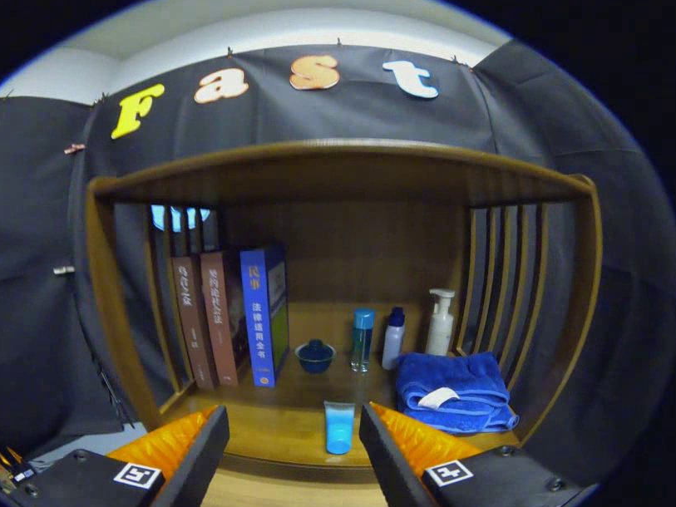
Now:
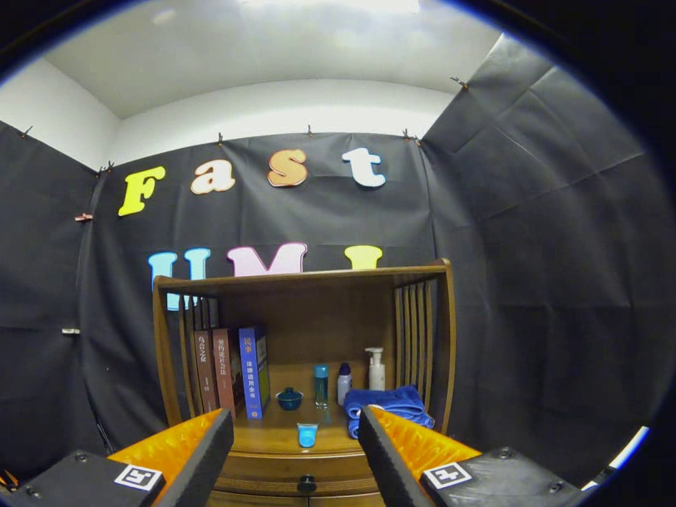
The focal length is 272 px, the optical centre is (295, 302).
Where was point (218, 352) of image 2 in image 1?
[209, 289]
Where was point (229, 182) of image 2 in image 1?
[241, 87]
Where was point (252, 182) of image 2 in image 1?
[270, 86]
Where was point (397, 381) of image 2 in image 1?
[467, 342]
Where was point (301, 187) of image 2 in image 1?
[333, 90]
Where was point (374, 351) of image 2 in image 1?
[442, 296]
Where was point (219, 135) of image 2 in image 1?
[229, 49]
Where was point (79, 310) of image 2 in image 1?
[73, 245]
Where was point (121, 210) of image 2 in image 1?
[115, 133]
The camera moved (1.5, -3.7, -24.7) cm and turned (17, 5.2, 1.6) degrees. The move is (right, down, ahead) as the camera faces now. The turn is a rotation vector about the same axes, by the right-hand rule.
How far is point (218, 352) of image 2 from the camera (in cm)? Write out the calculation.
In image 1: (209, 289)
Lens distortion: too large to triangulate
Estimated depth: about 64.1 cm
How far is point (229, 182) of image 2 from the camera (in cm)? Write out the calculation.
In image 1: (241, 87)
Lens distortion: too large to triangulate
Estimated depth: about 120.5 cm
